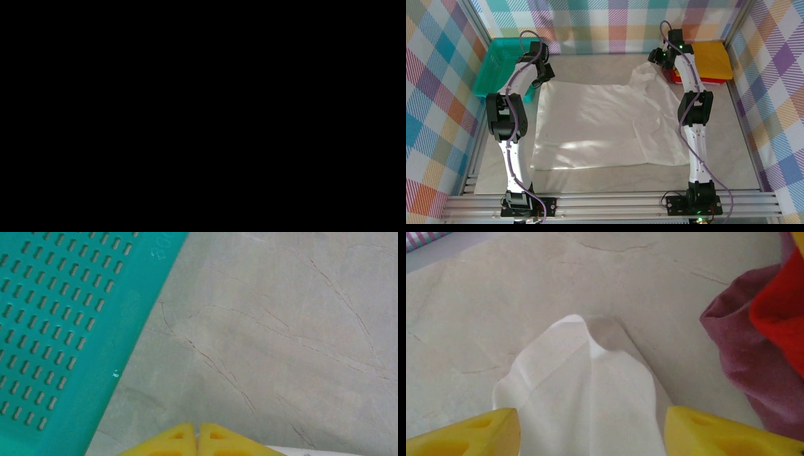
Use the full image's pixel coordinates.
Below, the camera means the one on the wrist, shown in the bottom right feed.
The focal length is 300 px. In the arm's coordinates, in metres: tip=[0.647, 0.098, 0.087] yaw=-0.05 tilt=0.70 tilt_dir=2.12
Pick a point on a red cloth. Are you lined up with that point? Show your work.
Red cloth: pixel (793, 325)
Where the gripper would land, going straight down: (642, 392)
Offset right in the image ≈ 0.059 m
Offset up in the image ≈ 0.030 m
Image right, in the arm's axes = (cos(yaw), sin(yaw)) = (cos(-0.05), sin(-0.05)) = (0.999, -0.050)
Image up, in the arm's axes = (-sin(yaw), cos(yaw)) = (0.050, 0.999)
Move = offset right × image right + offset up × image up = 0.059 × (0.999, -0.050) + 0.030 × (0.050, 0.999) = (0.060, 0.027) m
New position = tip + move = (0.647, 0.098) + (0.060, 0.027) = (0.707, 0.125) m
Distance to move = √(0.060² + 0.027²) = 0.066 m
Lined up (within 0.02 m)? 0.066 ≥ 0.02, so no
